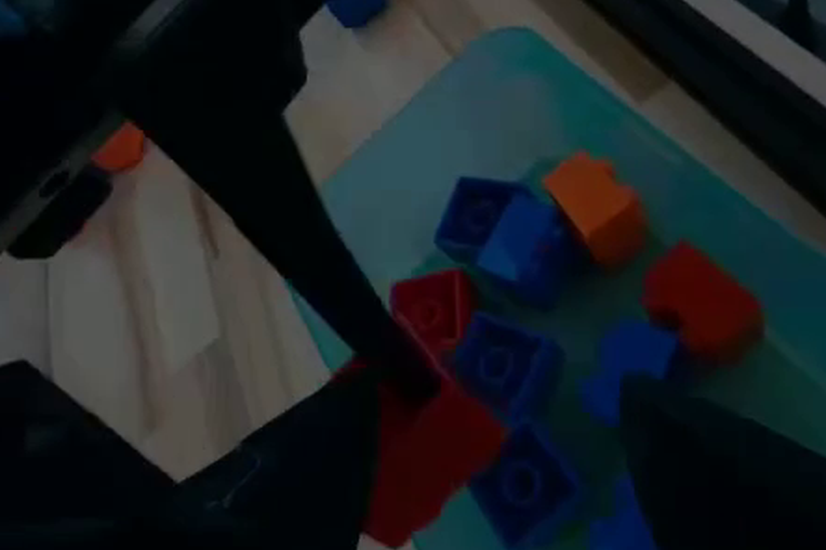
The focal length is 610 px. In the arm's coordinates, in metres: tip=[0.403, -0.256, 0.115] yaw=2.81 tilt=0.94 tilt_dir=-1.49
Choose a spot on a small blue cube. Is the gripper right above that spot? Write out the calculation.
Small blue cube: at (637, 348)
Spot straight below the gripper: (642, 484)
Offset right in the picture ≈ 0.010 m
Offset up in the picture ≈ 0.035 m
Picture right, in the arm's axes = (cos(yaw), sin(yaw)) = (cos(2.81), sin(2.81)) = (-0.946, 0.326)
Picture up, in the arm's axes = (-sin(yaw), cos(yaw)) = (-0.326, -0.946)
Move = offset right × picture right + offset up × picture up = 0.010 × (-0.946, 0.326) + 0.035 × (-0.326, -0.946) = (-0.021, -0.030) m
Target = tip + move = (0.403, -0.256) + (-0.021, -0.030) = (0.382, -0.286) m
Distance to move = √((-0.021)² + (-0.030)²) = 0.037 m
Lined up (within 0.02 m)? 0.037 ≥ 0.02, so no
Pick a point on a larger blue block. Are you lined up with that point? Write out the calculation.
Larger blue block: at (529, 251)
Spot straight below the gripper: (642, 484)
Offset right in the picture ≈ -0.021 m
Offset up in the picture ≈ 0.077 m
Picture right, in the arm's axes = (cos(yaw), sin(yaw)) = (cos(2.81), sin(2.81)) = (-0.946, 0.326)
Picture up, in the arm's axes = (-sin(yaw), cos(yaw)) = (-0.326, -0.946)
Move = offset right × picture right + offset up × picture up = -0.021 × (-0.946, 0.326) + 0.077 × (-0.326, -0.946) = (-0.005, -0.080) m
Target = tip + move = (0.403, -0.256) + (-0.005, -0.080) = (0.398, -0.336) m
Distance to move = √((-0.005)² + (-0.080)²) = 0.080 m
Lined up (within 0.02 m)? 0.080 ≥ 0.02, so no
